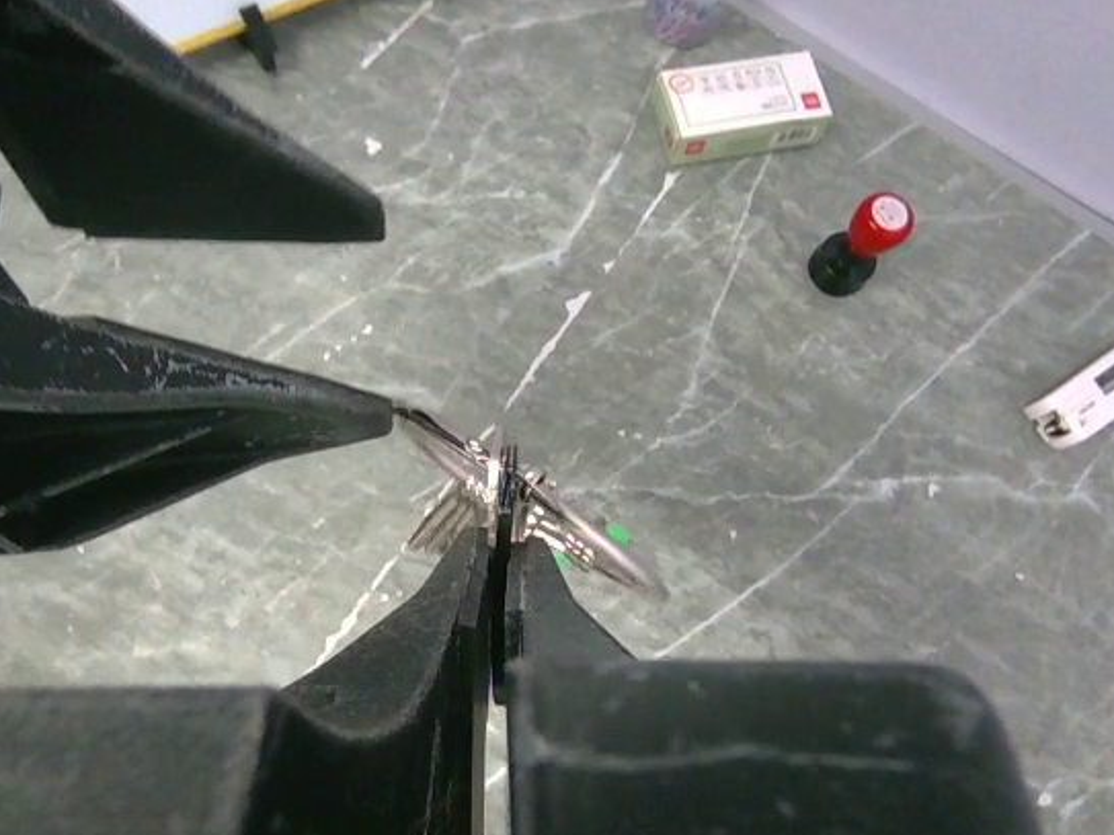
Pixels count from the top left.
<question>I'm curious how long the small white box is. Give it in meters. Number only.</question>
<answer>0.117</answer>
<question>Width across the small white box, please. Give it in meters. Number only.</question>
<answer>0.062</answer>
